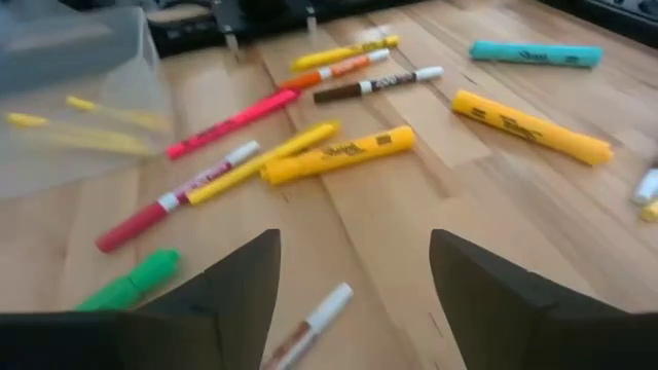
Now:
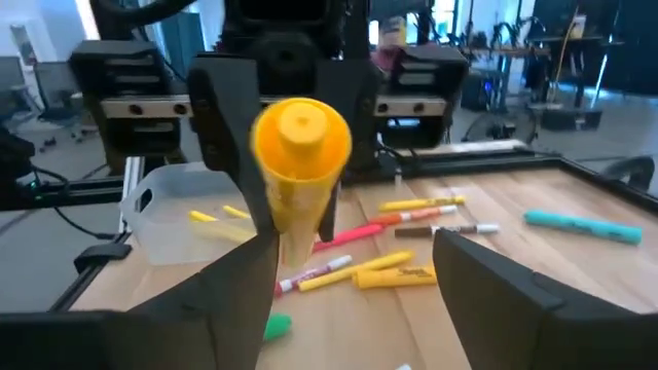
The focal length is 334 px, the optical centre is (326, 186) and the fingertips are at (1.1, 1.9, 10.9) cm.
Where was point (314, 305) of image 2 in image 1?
[211, 221]
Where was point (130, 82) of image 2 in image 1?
out of view
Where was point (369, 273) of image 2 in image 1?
[283, 163]
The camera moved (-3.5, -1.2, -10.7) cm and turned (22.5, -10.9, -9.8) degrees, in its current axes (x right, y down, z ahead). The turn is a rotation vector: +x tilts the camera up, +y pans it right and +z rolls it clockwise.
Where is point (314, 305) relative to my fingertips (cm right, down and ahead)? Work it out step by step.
In image 1: (211, 221)
Lens distortion: small
Without the rotation = (211, 221) rotated by (-22.5, 10.9, 9.8) degrees = (254, 344)
Parallax in x = 254 - 314 = -60 px
Pixels from centre = 254 - 326 = -72 px
Depth = (focal length * move right - pixels from centre * move ahead) / parallax = (334 * (-3.5) - (-72) * (-10.7)) / (-60) = (-1169 - 770.4) / (-60) = -1939.4 / (-60) = 32.3 cm
Right of the camera = (x - centre x) * depth / focal length = (314 - 326) * 32.3 / 334 = -1.2 cm
Down from the camera = (y - centre y) * depth / focal length = (305 - 186) * 32.3 / 334 = 11.5 cm
Offset = (right, down, depth) - fingertips = (-1.2, 11.5, 32.3) - (1.1, 1.9, 10.9) = (-2.3, 9.6, 21.4) cm
Would the fingertips close on that exact spot? no
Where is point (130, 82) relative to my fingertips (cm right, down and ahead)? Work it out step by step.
In image 1: out of view, so can't triangulate
Depth by eye ≈ 15.9 cm
Right of the camera = (x - centre x) * depth / focal length = (130 - 326) * 15.9 / 334 = -9.3 cm
Down from the camera = (y - centre y) * depth / focal length = (82 - 186) * 15.9 / 334 = -5.0 cm
Offset = (right, down, depth) - fingertips = (-9.3, -5.0, 15.9) - (1.1, 1.9, 10.9) = (-10.4, -6.9, 5.0) cm
Would the fingertips close on that exact spot? no
